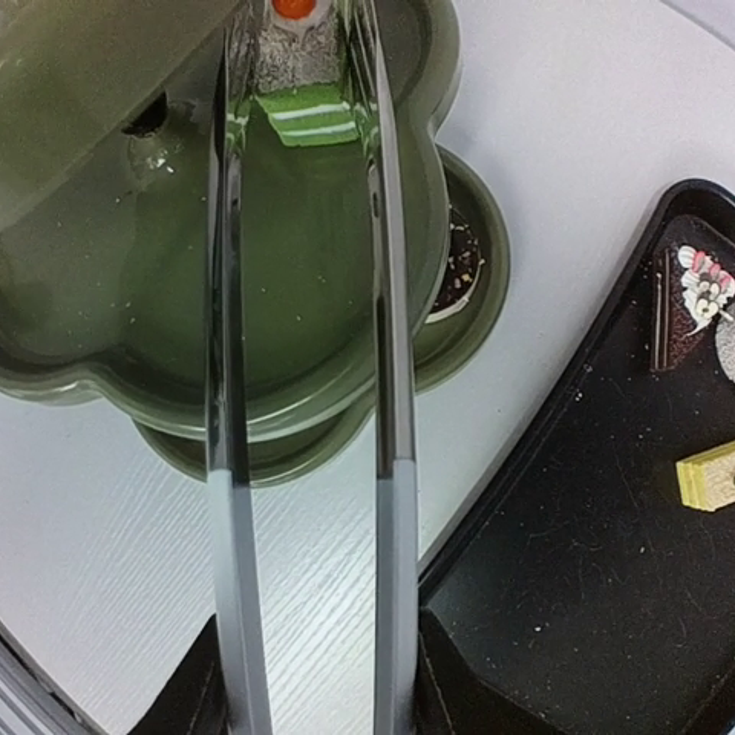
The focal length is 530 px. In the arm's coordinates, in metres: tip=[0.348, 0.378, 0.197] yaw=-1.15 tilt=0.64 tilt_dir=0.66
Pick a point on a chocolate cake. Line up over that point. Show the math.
Chocolate cake: pixel (682, 303)
Going straight down, the gripper lands at: (385, 514)
Gap right in the image ≈ 0.170 m
Gap up in the image ≈ 0.105 m
Image right, in the arm's axes = (cos(yaw), sin(yaw)) = (cos(-1.15), sin(-1.15)) = (0.408, -0.913)
Image up, in the arm's axes = (-sin(yaw), cos(yaw)) = (0.913, 0.408)
Move = gap right × image right + gap up × image up = 0.170 × (0.408, -0.913) + 0.105 × (0.913, 0.408) = (0.165, -0.112) m
Goal = tip + move = (0.348, 0.378) + (0.165, -0.112) = (0.513, 0.266) m
Length of the move = √(0.165² + (-0.112)²) = 0.199 m
Lined up to begin with (within 0.02 m)? 0.199 ≥ 0.02, so no
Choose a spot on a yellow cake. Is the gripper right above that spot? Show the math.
Yellow cake: pixel (734, 470)
Going straight down, the gripper lands at: (385, 514)
Gap right in the image ≈ 0.196 m
Gap up in the image ≈ 0.013 m
Image right, in the arm's axes = (cos(yaw), sin(yaw)) = (cos(-1.15), sin(-1.15)) = (0.408, -0.913)
Image up, in the arm's axes = (-sin(yaw), cos(yaw)) = (0.913, 0.408)
Move = gap right × image right + gap up × image up = 0.196 × (0.408, -0.913) + 0.013 × (0.913, 0.408) = (0.092, -0.174) m
Goal = tip + move = (0.348, 0.378) + (0.092, -0.174) = (0.440, 0.204) m
Length of the move = √(0.092² + (-0.174)²) = 0.197 m
Lined up (within 0.02 m)? 0.197 ≥ 0.02, so no
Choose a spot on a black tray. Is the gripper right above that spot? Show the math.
Black tray: pixel (582, 588)
Going straight down, the gripper lands at: (385, 514)
Gap right in the image ≈ 0.115 m
Gap up in the image ≈ -0.051 m
Image right, in the arm's axes = (cos(yaw), sin(yaw)) = (cos(-1.15), sin(-1.15)) = (0.408, -0.913)
Image up, in the arm's axes = (-sin(yaw), cos(yaw)) = (0.913, 0.408)
Move = gap right × image right + gap up × image up = 0.115 × (0.408, -0.913) + (-0.051) × (0.913, 0.408) = (0.000, -0.126) m
Goal = tip + move = (0.348, 0.378) + (0.000, -0.126) = (0.348, 0.252) m
Length of the move = √(0.000² + (-0.126)²) = 0.126 m
Lined up (within 0.02 m)? 0.126 ≥ 0.02, so no
